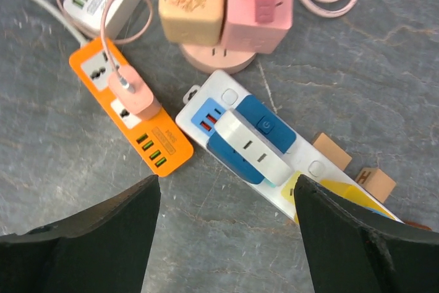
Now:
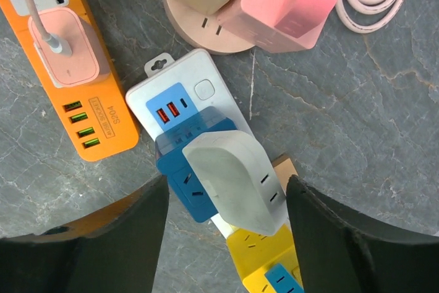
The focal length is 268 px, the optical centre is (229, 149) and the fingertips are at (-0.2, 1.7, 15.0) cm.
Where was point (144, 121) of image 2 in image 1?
[193, 133]
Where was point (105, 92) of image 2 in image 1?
[161, 121]
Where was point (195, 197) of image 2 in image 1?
[246, 164]
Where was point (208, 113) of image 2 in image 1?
[236, 111]
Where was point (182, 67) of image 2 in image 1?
[207, 86]
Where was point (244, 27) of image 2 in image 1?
[239, 38]
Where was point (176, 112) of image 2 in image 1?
[214, 120]
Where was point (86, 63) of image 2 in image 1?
[145, 95]
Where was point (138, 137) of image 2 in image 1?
[192, 148]
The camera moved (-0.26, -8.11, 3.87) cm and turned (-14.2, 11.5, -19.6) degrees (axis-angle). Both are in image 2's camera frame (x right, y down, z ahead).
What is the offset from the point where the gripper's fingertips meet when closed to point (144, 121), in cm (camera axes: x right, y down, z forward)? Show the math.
In image 1: (193, 133)
Lens distortion: small
Corrected for the turn = (193, 133) rotated by (14.2, -11.5, 19.6) degrees = (154, 40)
Disparity in y = 40 - 121 = -81 px
Pixels from centre = 40 - 149 = -109 px
Depth = (focal length * move down - pixels from centre * move ahead) / disparity = (268 * (-8.11) - (-109) * 3.87) / (-81) = (-2173.48 - (-421.83)) / (-81) = -1751.65 / (-81) = 21.6 cm
Right of the camera = (x - centre x) * depth / focal length = (144 - 229) * 21.6 / 268 = -6.9 cm
Down from the camera = (y - centre y) * depth / focal length = (121 - 149) * 21.6 / 268 = -2.3 cm
Offset = (right, down, depth) - fingertips = (-6.9, -2.3, 21.6) - (-0.2, 1.7, 15.0) = (-6.7, -4.0, 6.6) cm
Between the fingers? no
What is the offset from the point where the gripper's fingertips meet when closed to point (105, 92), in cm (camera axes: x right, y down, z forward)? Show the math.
In image 1: (161, 121)
Lens distortion: small
Corrected for the turn = (161, 121) rotated by (14.2, -11.5, 19.6) degrees = (121, 12)
Disparity in y = 12 - 92 = -80 px
Pixels from centre = 12 - 149 = -137 px
Depth = (focal length * move down - pixels from centre * move ahead) / disparity = (268 * (-8.11) - (-137) * 3.87) / (-80) = (-2173.48 - (-530.19)) / (-80) = -1643.29 / (-80) = 20.5 cm
Right of the camera = (x - centre x) * depth / focal length = (105 - 229) * 20.5 / 268 = -9.5 cm
Down from the camera = (y - centre y) * depth / focal length = (92 - 149) * 20.5 / 268 = -4.4 cm
Offset = (right, down, depth) - fingertips = (-9.5, -4.4, 20.5) - (-0.2, 1.7, 15.0) = (-9.3, -6.1, 5.5) cm
Between the fingers? no
